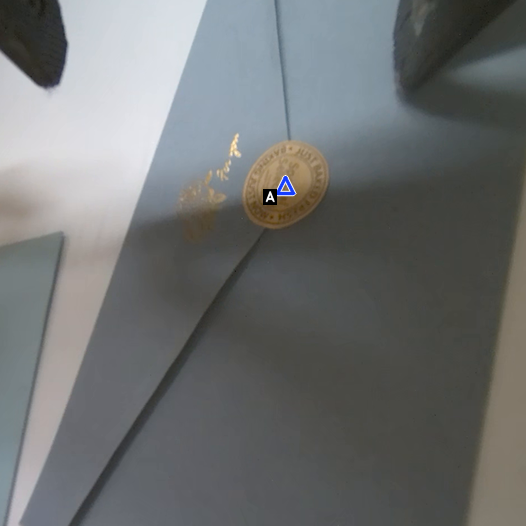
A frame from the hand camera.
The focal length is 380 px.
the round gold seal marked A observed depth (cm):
11
